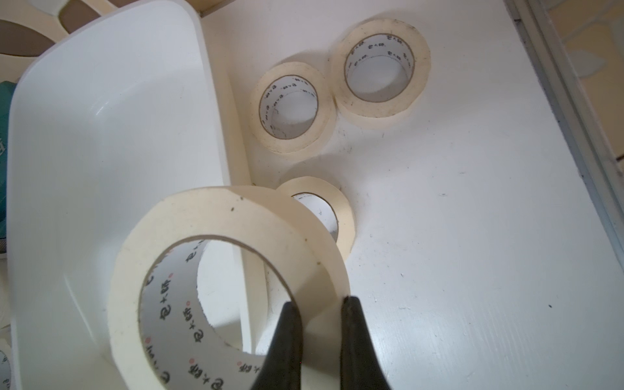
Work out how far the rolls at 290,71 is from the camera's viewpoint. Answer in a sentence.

From the lens, the rolls at 290,71 is about 28.3 centimetres away.

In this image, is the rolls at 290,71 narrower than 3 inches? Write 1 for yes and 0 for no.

0

